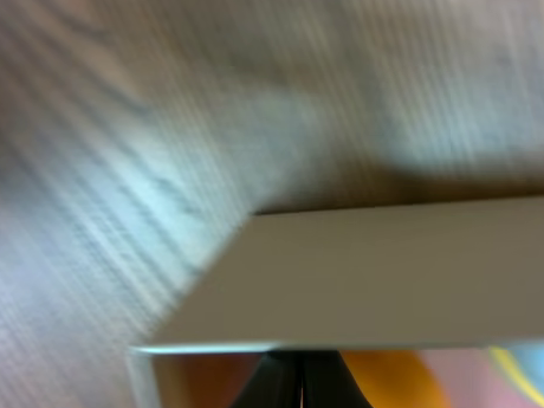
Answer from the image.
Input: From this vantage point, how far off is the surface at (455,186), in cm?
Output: The camera is 14.8 centimeters from the surface at (455,186).
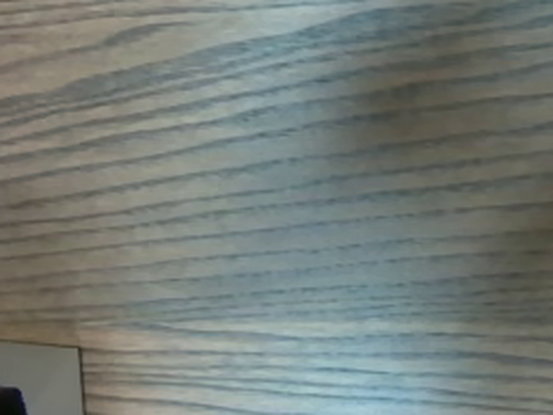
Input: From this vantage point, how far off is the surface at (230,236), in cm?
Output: The camera is 27.7 centimeters from the surface at (230,236).
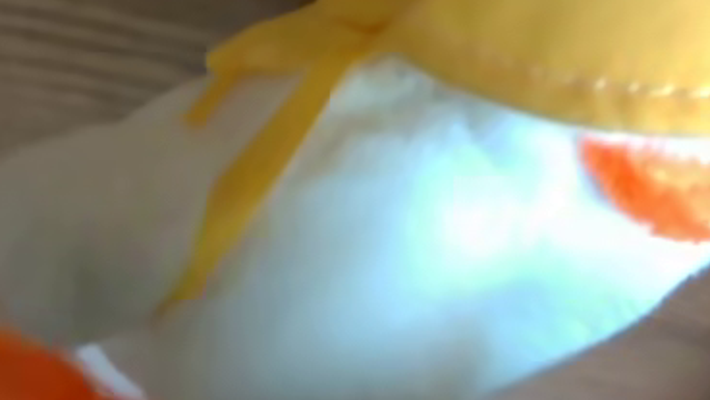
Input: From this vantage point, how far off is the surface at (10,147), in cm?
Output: The camera is 19.7 centimeters from the surface at (10,147).
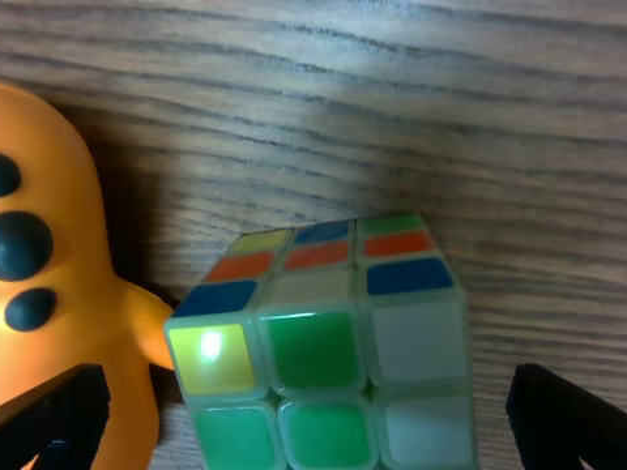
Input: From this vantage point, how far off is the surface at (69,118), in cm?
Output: The camera is 12.6 centimeters from the surface at (69,118).
